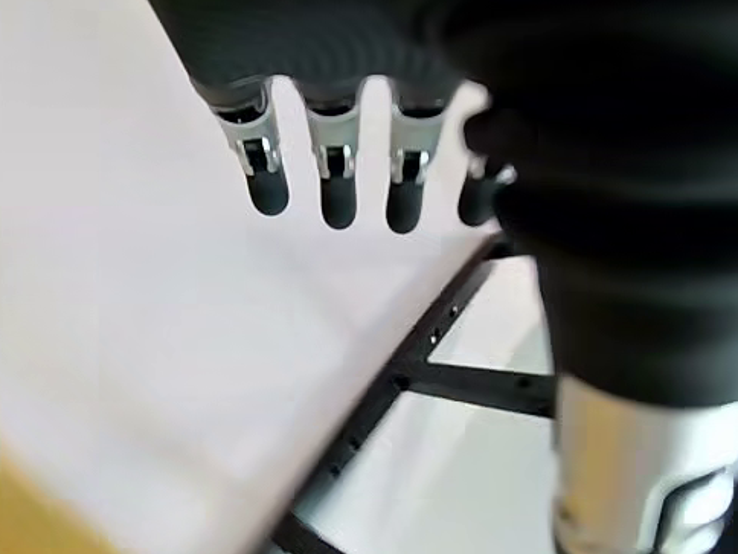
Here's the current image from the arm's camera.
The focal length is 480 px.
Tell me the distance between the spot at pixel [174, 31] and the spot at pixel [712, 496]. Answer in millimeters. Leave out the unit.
138
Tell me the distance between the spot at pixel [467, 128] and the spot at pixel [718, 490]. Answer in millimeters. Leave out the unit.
97
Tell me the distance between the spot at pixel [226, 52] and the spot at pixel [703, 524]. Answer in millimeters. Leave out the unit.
141
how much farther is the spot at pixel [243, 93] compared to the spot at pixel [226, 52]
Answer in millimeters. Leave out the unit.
23
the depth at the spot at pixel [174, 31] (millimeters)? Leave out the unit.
80
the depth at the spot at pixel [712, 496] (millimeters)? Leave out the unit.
96
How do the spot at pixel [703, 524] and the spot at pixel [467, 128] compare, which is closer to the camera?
spot at pixel [467, 128]
